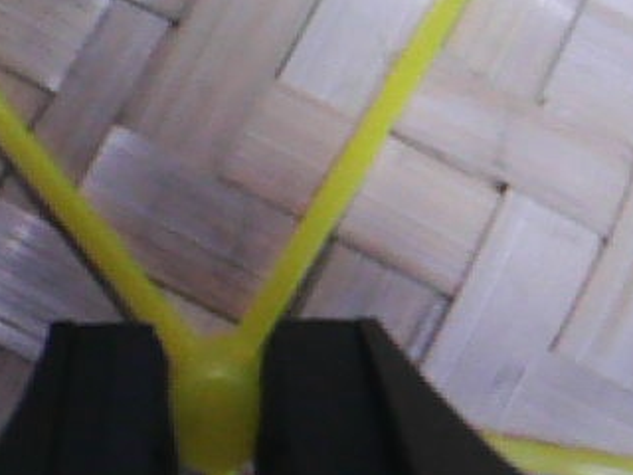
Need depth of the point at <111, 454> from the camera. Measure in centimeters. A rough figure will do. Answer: 9 centimeters
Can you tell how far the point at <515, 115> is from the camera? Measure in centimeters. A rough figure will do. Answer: 14 centimeters
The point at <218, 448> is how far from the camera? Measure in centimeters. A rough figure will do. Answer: 12 centimeters
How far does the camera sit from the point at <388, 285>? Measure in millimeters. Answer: 131 millimeters
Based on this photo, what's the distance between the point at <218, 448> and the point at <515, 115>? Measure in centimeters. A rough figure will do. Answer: 6 centimeters
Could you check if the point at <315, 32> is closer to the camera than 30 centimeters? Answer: yes
